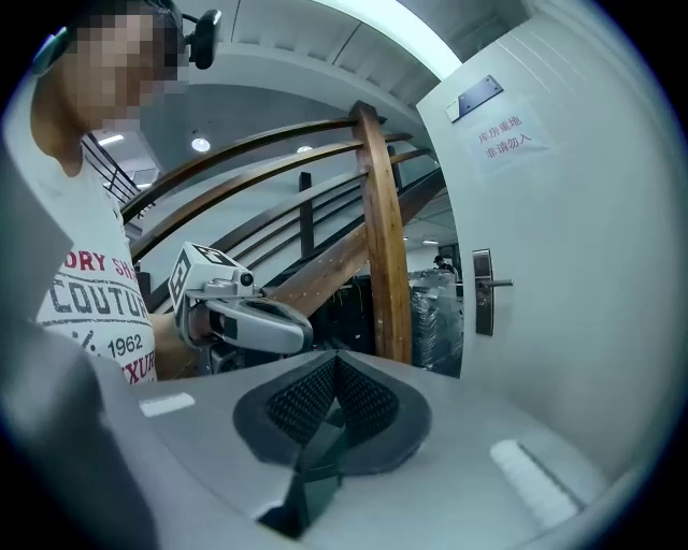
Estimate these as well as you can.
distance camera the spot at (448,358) 47.4 inches
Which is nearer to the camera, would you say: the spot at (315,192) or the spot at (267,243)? The spot at (315,192)
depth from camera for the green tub I can't tell, because I don't see any green tub.
